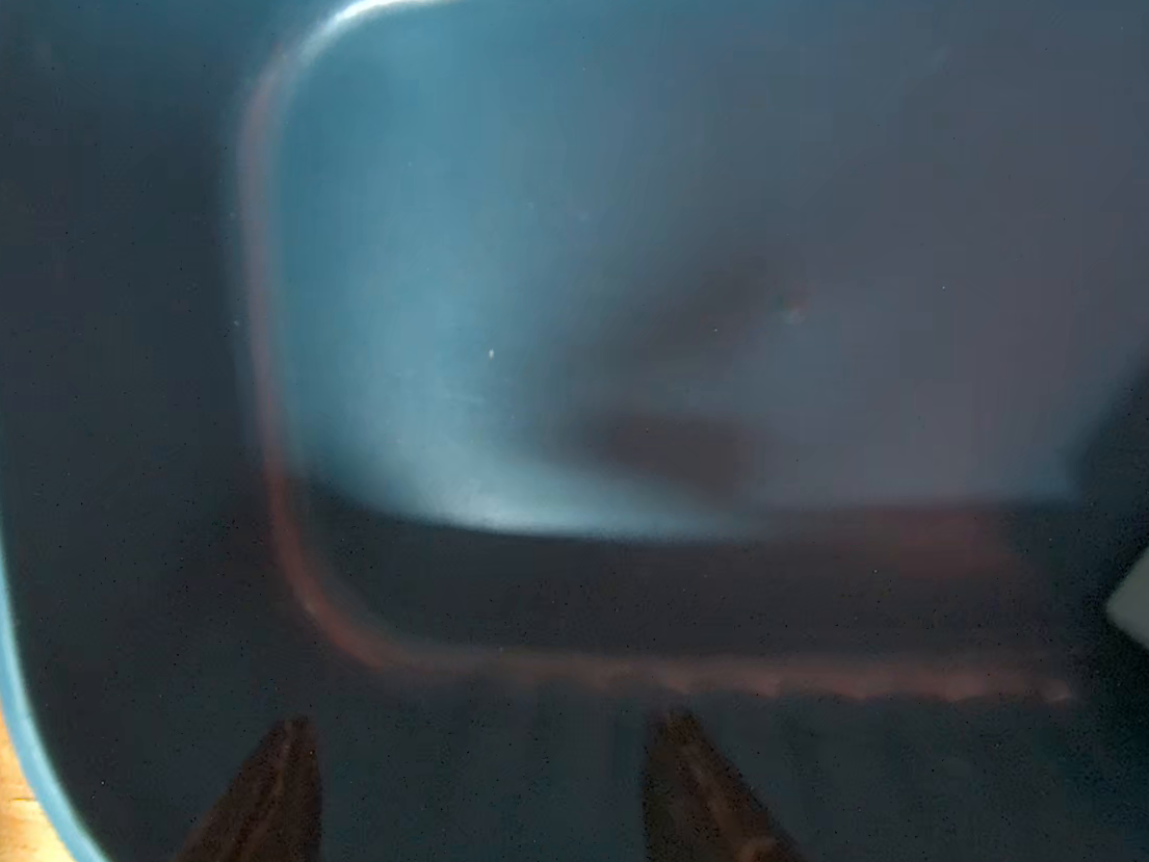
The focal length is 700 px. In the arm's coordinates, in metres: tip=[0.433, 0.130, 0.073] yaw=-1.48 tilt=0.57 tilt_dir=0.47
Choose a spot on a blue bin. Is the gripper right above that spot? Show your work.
Blue bin: pixel (656, 199)
Spot straight below the gripper: (540, 631)
Offset right in the image ~ 0.025 m
Offset up in the image ~ 0.082 m
Image right, in the arm's axes = (cos(yaw), sin(yaw)) = (cos(-1.48), sin(-1.48)) = (0.091, -0.996)
Image up, in the arm's axes = (-sin(yaw), cos(yaw)) = (0.996, 0.091)
Move = offset right * image right + offset up * image up = 0.025 * (0.091, -0.996) + 0.082 * (0.996, 0.091) = (0.084, -0.017) m
New position = tip + move = (0.433, 0.130) + (0.084, -0.017) = (0.517, 0.113) m
Distance to move = sqrt(0.084**2 + (-0.017)**2) = 0.086 m
Lined up (within 0.02 m)? 0.086 >= 0.02, so no
